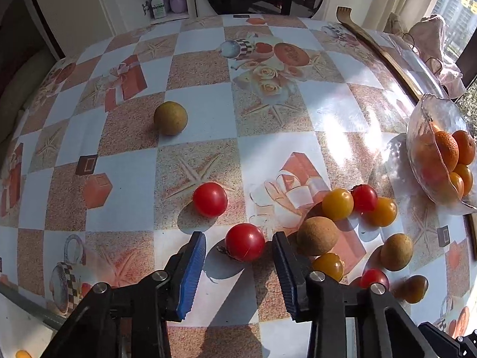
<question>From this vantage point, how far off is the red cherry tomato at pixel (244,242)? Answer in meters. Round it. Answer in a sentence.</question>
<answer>The estimated depth of the red cherry tomato at pixel (244,242) from the camera is 0.11 m.</answer>
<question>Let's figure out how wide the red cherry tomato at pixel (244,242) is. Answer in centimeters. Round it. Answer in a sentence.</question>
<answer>Side to side, the width of the red cherry tomato at pixel (244,242) is about 2 cm.</answer>
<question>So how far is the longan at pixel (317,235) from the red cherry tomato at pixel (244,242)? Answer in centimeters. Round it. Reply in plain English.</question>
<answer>Straight-line distance, the longan at pixel (317,235) to the red cherry tomato at pixel (244,242): 4 cm.</answer>
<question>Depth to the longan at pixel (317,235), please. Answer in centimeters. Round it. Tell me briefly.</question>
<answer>The depth of the longan at pixel (317,235) is 11 cm.</answer>
